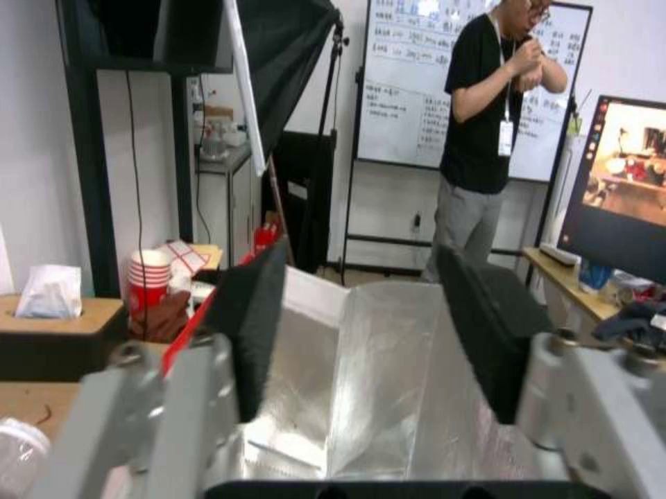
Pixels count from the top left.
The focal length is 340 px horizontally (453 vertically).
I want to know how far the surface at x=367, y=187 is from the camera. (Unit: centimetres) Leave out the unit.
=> 271.3
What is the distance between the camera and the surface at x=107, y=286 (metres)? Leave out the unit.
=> 0.802
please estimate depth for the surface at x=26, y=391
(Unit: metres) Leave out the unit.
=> 0.568
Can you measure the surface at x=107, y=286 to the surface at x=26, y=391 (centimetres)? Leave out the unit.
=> 26.1
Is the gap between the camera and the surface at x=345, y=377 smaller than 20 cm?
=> No.
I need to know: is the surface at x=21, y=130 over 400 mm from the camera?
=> Yes.
